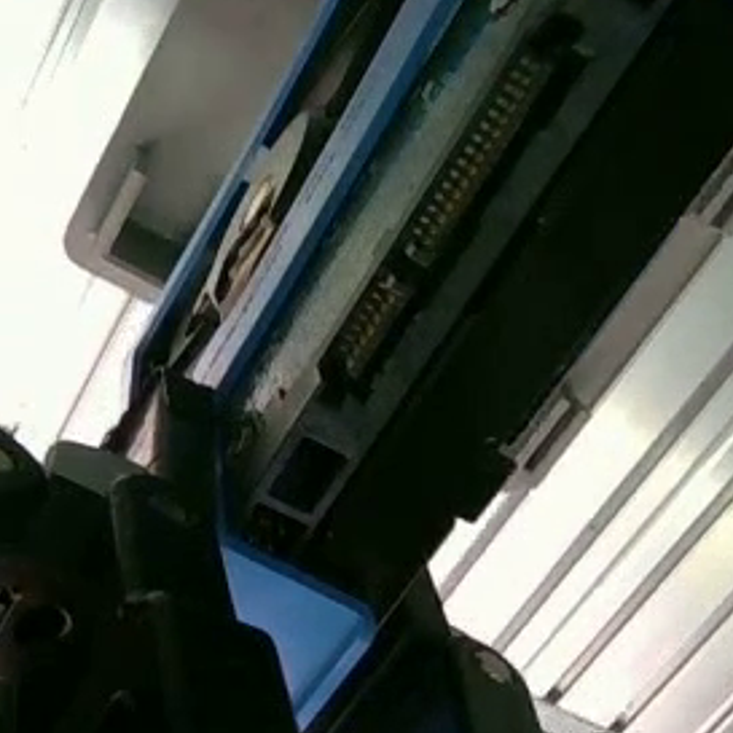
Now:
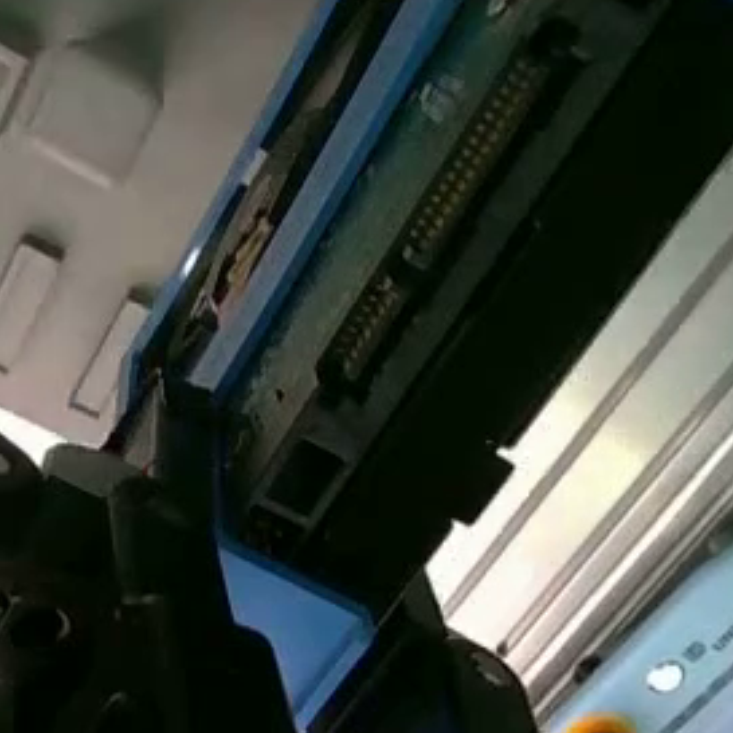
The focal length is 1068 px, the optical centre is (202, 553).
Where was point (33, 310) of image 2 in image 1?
hidden
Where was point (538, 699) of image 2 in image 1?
out of view
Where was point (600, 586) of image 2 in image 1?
out of view
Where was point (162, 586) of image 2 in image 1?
on the gripper
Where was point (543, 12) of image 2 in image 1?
on the gripper
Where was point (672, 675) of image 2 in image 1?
out of view
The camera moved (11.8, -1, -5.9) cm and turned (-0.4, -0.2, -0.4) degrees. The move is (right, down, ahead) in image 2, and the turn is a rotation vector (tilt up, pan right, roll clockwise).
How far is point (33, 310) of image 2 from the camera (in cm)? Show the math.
Match in image 1: hidden, so can't triangulate
Depth ≈ 43.7 cm
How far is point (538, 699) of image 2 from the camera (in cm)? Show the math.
Match in image 1: out of view, so can't triangulate
Depth ≈ 56.2 cm
